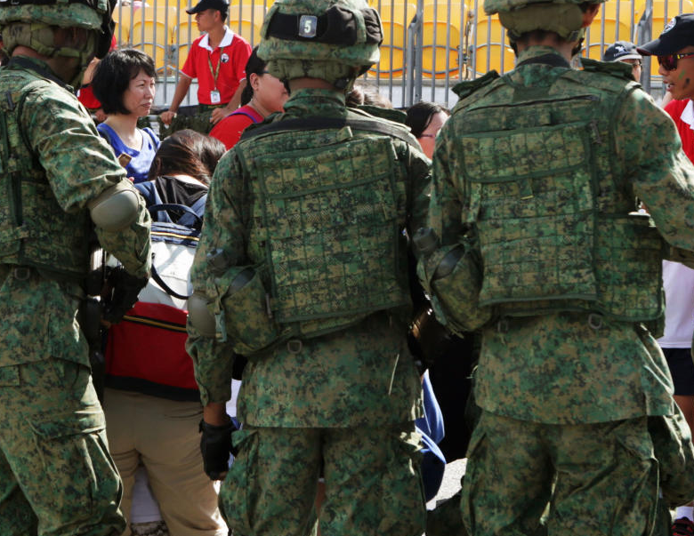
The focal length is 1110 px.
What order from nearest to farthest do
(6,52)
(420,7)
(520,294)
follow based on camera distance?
(520,294) < (6,52) < (420,7)

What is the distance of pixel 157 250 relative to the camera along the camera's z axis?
383 cm

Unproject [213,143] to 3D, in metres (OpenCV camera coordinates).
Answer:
(-0.52, -0.49, 4.34)

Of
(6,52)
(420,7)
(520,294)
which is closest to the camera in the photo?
(520,294)

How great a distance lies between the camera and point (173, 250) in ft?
12.6

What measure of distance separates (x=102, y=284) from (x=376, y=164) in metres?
1.00

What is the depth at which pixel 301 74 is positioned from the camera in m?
3.33

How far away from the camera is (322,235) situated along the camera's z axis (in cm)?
324

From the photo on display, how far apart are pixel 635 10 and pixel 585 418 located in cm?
810

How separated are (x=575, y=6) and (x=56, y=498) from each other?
2.10m

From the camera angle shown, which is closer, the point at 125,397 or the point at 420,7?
the point at 125,397

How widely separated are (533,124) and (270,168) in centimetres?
77

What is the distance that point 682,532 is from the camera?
4.77 metres

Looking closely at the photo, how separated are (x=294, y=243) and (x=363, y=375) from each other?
1.43 ft

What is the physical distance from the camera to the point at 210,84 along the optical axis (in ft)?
31.9

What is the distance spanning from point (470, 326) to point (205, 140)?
64.7 inches

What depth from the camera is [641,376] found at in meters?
2.97

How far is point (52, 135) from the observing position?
11.0 ft

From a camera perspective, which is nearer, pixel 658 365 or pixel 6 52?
pixel 658 365

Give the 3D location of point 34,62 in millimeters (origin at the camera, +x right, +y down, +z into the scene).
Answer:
(-1025, -674, 3621)

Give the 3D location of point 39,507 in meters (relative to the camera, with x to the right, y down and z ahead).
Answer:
(-0.93, 0.73, 3.36)

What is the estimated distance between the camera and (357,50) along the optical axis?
3319mm

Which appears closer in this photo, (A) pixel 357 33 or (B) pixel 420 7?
(A) pixel 357 33
